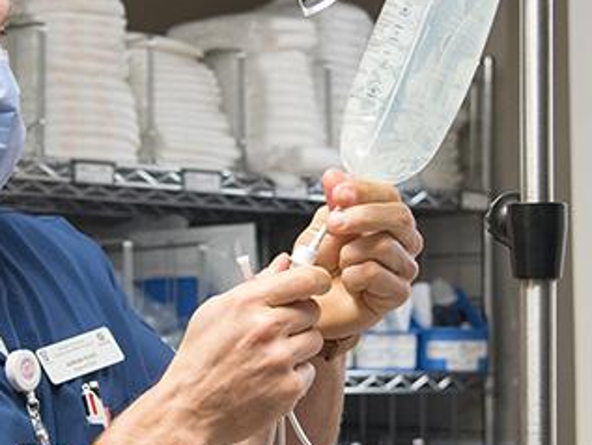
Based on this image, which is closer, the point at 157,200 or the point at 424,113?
the point at 424,113

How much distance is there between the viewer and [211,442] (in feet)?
4.29

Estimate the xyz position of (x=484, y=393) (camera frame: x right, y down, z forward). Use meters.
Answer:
(0.35, 0.31, 3.41)

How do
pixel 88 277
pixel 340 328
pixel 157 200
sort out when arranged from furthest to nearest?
pixel 157 200
pixel 88 277
pixel 340 328

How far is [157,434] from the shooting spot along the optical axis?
1292 millimetres

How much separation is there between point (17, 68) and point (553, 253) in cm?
134

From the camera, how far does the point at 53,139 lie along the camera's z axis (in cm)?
278

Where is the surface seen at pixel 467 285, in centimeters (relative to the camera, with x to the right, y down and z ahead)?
(32, 12, 346)

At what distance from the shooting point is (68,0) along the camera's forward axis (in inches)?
110

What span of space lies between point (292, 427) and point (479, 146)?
6.07 feet

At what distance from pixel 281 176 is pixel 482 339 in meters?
0.52

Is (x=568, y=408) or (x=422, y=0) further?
(x=568, y=408)

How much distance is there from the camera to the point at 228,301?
52.5 inches

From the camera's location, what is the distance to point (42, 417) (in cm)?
152

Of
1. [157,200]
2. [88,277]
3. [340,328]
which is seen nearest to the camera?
[340,328]

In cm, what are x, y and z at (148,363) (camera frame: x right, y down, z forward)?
(-13, 13, 170)

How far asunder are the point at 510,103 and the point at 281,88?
549 millimetres

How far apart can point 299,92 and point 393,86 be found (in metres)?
1.68

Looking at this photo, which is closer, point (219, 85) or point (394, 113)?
point (394, 113)

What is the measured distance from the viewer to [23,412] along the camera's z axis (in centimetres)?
149

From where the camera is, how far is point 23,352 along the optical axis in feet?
4.93

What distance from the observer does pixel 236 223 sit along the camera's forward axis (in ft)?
11.3

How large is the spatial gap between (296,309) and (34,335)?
299 millimetres
